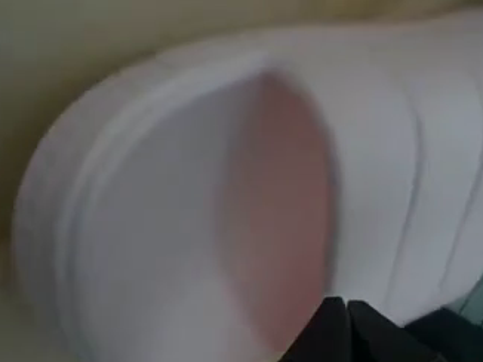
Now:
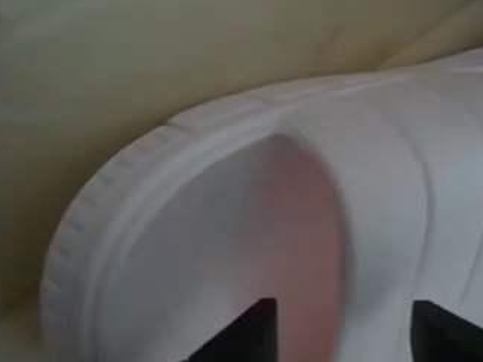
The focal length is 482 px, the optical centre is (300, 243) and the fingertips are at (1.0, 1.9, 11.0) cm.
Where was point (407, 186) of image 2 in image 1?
[398, 134]
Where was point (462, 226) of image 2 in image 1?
[452, 182]
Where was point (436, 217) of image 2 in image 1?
[425, 171]
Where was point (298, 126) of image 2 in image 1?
[286, 67]
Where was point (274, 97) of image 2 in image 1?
[264, 35]
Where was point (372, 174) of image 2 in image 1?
[362, 119]
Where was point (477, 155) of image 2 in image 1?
[470, 109]
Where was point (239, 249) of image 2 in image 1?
[222, 199]
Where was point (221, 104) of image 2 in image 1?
[207, 42]
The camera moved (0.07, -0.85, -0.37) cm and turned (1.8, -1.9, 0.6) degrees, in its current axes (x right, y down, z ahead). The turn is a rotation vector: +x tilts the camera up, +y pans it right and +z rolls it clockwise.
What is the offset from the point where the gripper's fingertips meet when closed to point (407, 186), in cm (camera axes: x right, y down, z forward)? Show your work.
Match in image 1: (398, 134)
Lens distortion: small
With the camera's turn undone = (398, 134) rotated by (-1.8, 1.9, -0.6) degrees = (413, 148)
Shift in y = 148 − 186 = -38 px
Pixels from centre = 148 − 243 = -95 px
Depth = (focal length × move down − pixels from centre × move ahead) ÷ shift = (482 × (-0.85) − (-95) × (-0.37)) ÷ (-38) = (-409.7 − 35.15) ÷ (-38) = -444.85 ÷ (-38) = 11.7 cm
Right of the camera = (x − centre x) × depth ÷ focal length = (407 − 300) × 11.7 ÷ 482 = 2.6 cm
Down from the camera = (y − centre y) × depth ÷ focal length = (186 − 243) × 11.7 ÷ 482 = -1.4 cm
Offset = (right, down, depth) − fingertips = (2.6, -1.4, 11.7) − (1.0, 1.9, 11.0) = (1.6, -3.3, 0.7) cm
Is that point where the fingertips would close? no
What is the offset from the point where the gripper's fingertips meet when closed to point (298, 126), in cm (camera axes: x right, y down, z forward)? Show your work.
Match in image 1: (286, 67)
Lens distortion: small
With the camera's turn undone = (286, 67) rotated by (-1.8, 1.9, -0.6) degrees = (300, 84)
Shift in y = 84 − 126 = -42 px
Pixels from centre = 84 − 243 = -159 px
Depth = (focal length × move down − pixels from centre × move ahead) ÷ shift = (482 × (-0.85) − (-159) × (-0.37)) ÷ (-42) = (-409.7 − 58.83) ÷ (-42) = -468.53 ÷ (-42) = 11.2 cm
Right of the camera = (x − centre x) × depth ÷ focal length = (298 − 300) × 11.2 ÷ 482 = 0.0 cm
Down from the camera = (y − centre y) × depth ÷ focal length = (126 − 243) × 11.2 ÷ 482 = -2.7 cm
Offset = (right, down, depth) − fingertips = (0.0, -2.7, 11.2) − (1.0, 1.9, 11.0) = (-1.0, -4.6, 0.2) cm
Is that point where the fingertips would close? no
